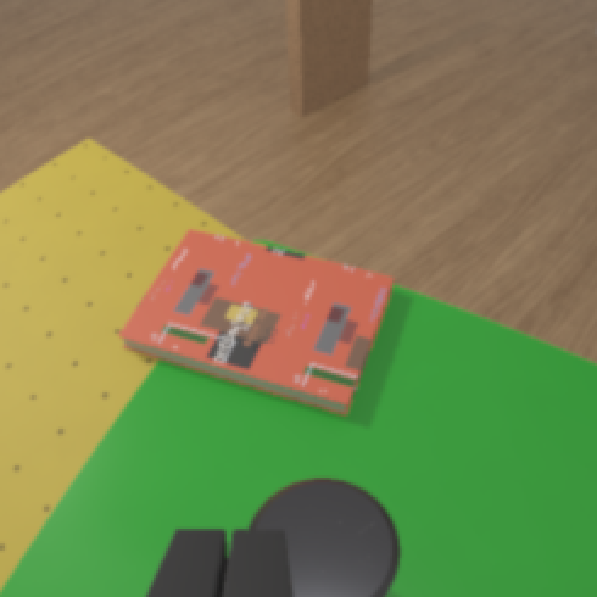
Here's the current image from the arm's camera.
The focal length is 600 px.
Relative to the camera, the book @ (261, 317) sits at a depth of 17.5 inches.
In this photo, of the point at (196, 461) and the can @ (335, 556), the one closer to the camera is the can @ (335, 556).
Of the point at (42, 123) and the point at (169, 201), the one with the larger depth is the point at (42, 123).
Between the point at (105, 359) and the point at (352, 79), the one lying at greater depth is the point at (352, 79).
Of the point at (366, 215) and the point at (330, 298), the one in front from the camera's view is the point at (330, 298).
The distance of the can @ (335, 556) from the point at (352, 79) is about 74.8 inches.
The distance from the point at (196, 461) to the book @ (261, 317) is 4.7 inches.
